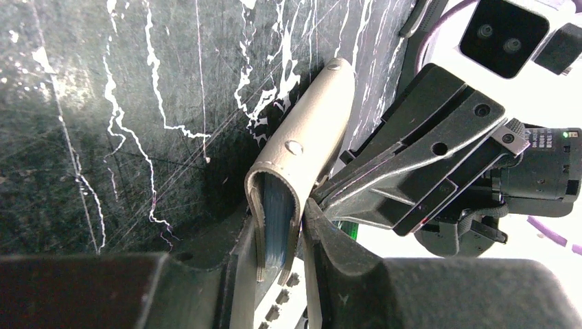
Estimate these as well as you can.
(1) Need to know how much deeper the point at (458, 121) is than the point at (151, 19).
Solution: By about 3.9 inches.
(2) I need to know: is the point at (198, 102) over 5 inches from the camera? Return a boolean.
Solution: False
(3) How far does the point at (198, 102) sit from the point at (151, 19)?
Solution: Around 1.1 inches.
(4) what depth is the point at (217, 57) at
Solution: Close to 3.7 inches.
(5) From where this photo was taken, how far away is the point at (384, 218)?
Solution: Its depth is about 7.8 inches.
